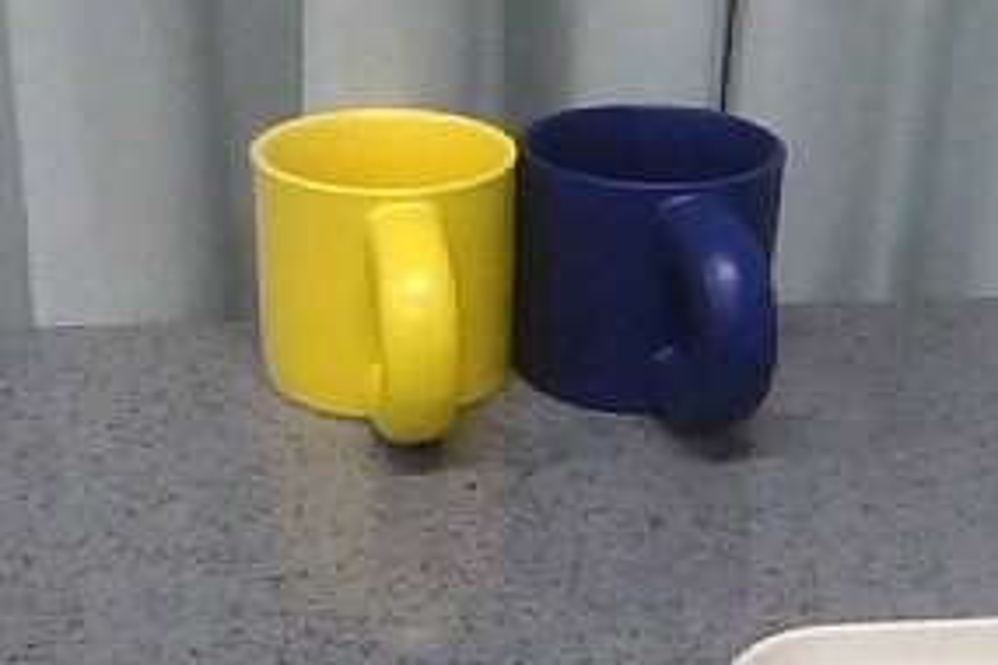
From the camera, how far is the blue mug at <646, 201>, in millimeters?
Approx. 538mm

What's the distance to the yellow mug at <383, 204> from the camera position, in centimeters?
Approx. 53.3cm

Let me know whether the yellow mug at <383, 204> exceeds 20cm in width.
No

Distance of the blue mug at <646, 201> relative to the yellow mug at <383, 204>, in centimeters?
Approx. 8.2cm

